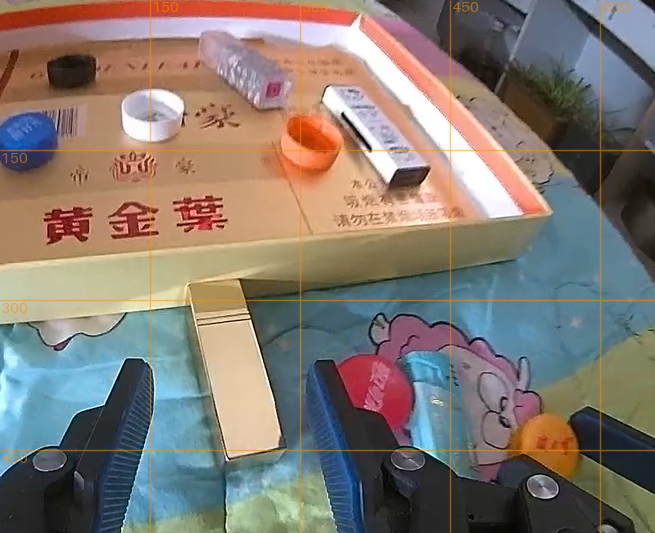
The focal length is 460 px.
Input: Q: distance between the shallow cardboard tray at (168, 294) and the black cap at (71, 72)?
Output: 16.2 cm
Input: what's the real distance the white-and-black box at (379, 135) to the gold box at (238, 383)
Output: 16.0 cm
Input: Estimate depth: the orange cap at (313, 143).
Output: 23.1 cm
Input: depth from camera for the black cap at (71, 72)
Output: 21.1 cm
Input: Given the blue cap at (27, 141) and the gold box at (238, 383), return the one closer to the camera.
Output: the gold box
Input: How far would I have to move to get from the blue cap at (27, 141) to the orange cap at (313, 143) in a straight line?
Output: 14.0 cm
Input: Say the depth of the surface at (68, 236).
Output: 15.8 cm
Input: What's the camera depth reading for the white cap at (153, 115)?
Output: 20.2 cm
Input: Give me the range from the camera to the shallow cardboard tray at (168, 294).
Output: 14.5 cm
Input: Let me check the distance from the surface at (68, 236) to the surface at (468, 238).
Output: 16.4 cm
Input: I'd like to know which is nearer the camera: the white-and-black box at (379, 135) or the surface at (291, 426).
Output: the surface at (291, 426)
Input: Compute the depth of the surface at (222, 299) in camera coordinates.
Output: 14.6 cm
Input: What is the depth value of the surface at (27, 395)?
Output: 11.7 cm
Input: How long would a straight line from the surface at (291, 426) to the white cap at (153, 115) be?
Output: 15.7 cm
